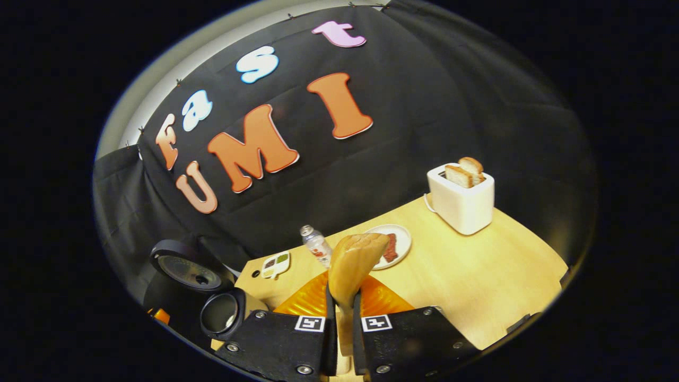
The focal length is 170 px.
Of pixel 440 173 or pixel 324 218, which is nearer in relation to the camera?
pixel 440 173

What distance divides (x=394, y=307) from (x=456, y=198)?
14.50 inches

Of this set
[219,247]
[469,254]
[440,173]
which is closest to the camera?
[469,254]

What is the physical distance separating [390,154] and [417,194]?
24.0cm

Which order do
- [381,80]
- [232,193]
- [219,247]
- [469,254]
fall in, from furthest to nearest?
[219,247], [232,193], [381,80], [469,254]

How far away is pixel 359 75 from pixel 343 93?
4.71 inches

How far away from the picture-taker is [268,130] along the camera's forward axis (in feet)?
1.892

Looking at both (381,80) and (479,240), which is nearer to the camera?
(479,240)

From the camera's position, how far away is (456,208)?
358 mm

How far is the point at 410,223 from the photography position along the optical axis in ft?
1.803

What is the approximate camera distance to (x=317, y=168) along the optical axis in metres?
0.646

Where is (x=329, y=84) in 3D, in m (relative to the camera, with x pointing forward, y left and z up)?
(0.516, 0.042, 0.465)

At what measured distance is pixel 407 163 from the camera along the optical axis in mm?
640

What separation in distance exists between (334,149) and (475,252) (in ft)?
1.943

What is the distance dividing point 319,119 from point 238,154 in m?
0.369

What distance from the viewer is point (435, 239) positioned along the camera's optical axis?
16.73 inches

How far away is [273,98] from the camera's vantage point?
52.7 cm

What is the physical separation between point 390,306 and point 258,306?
17.72 inches

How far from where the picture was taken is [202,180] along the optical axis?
64.4cm

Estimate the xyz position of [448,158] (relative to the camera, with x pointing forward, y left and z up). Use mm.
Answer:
(632, -473, 177)

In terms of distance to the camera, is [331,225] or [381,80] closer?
[381,80]

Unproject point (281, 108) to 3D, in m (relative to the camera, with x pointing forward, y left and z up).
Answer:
(0.545, 0.226, 0.369)

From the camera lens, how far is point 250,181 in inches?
25.97
